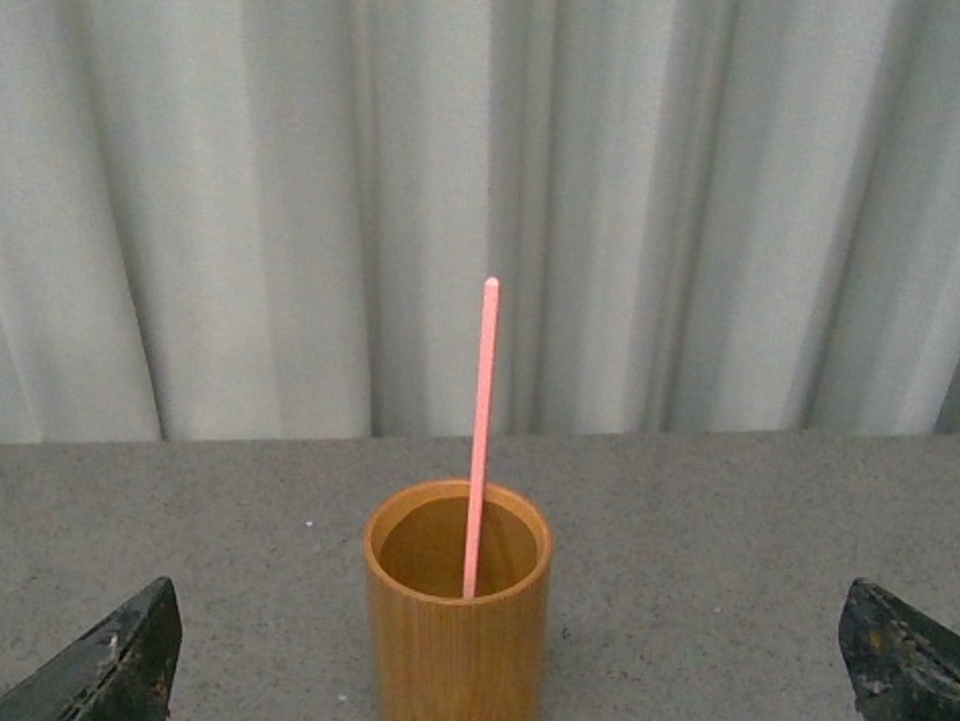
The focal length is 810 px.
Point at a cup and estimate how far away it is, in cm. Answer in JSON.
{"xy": [456, 661], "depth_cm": 32.5}
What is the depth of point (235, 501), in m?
0.574
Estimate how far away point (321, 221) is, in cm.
55.9
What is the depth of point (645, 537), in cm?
54.0
